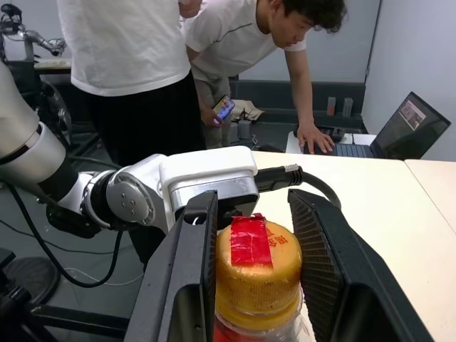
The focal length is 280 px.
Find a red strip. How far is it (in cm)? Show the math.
Position in the image: (249, 235)
Opposite edges: (231, 239), (267, 239)
Size in the image = 267 - 231 = 36 px
True size ~ 1.2 cm
Depth = focal length * true size / size in the image = 280 * 1.2 / 36 = 9.3 cm
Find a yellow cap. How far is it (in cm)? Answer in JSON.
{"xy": [257, 296], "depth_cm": 8.1}
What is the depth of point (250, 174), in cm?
13.5
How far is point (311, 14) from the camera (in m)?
0.77
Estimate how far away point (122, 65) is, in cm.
75.7
